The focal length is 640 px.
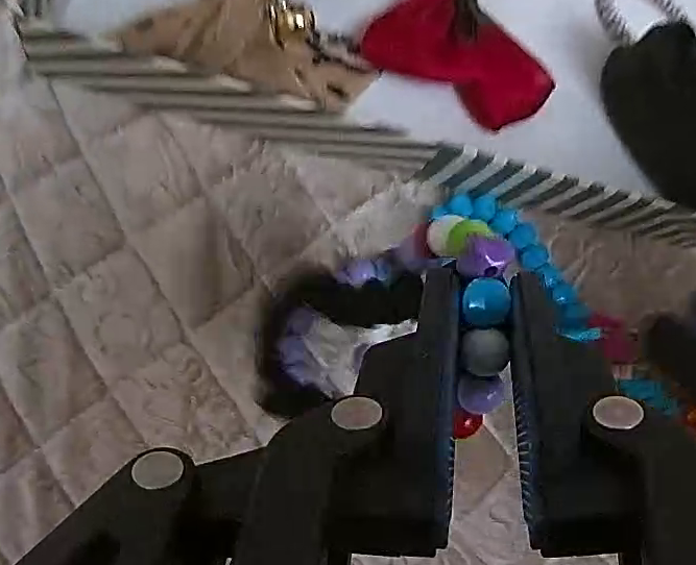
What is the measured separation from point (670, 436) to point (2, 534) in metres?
0.188

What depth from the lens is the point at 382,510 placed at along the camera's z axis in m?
0.075

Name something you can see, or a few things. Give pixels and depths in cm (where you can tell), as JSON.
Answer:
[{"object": "red bow", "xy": [457, 26], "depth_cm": 23.2}, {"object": "multicoloured bead bracelet", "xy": [483, 328]}, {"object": "black scrunchie", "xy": [332, 302], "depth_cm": 21.4}, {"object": "black pouch", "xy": [687, 104], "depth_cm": 22.5}]

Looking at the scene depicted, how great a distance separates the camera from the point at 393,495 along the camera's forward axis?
7.6 cm

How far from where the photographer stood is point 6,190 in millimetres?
195

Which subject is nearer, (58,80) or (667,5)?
(58,80)

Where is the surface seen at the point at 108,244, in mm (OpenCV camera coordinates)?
(-79, -9, 201)

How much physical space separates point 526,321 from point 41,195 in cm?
16.5

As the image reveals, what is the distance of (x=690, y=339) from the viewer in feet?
0.586

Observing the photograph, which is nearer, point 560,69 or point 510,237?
point 510,237

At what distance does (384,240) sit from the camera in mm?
226

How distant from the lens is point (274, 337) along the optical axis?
8.21 inches

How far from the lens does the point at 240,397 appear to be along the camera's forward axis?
20.1 cm

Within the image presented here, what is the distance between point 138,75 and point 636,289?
20.7 cm

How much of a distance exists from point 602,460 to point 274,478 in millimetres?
41

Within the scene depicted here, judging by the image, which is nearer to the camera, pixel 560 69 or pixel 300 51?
pixel 300 51

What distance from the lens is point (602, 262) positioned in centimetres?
24.8

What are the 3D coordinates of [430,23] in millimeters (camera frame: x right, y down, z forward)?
(30, -99, 230)
